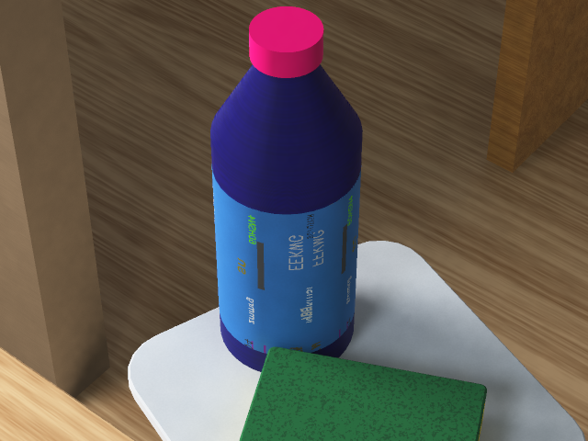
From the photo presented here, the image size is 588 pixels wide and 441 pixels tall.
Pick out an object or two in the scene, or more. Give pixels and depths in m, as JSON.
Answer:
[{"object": "bottle", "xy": [286, 197], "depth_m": 0.620}]

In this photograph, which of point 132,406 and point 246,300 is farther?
point 132,406

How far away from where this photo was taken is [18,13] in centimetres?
156.7

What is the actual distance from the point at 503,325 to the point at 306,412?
1.483 meters

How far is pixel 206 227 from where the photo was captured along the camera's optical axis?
2248 millimetres

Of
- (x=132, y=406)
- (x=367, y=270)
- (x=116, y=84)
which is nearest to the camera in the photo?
(x=367, y=270)

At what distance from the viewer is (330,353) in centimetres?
70.3

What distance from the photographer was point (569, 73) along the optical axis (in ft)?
7.636

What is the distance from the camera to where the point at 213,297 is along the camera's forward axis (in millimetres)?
2148

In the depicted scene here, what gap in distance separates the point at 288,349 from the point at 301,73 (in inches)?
5.73

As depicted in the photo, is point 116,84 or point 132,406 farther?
point 116,84

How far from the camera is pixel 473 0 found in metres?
2.648

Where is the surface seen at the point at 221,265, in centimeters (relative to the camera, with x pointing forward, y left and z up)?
(67.7, 3.3, -2.1)

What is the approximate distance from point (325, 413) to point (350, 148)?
0.393ft

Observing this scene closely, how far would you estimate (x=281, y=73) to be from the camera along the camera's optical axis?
1.957 ft

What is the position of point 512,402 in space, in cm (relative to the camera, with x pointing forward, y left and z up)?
(69.2, -10.1, -8.4)

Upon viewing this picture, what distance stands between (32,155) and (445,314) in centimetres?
104.2

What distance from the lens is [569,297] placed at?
2.149m
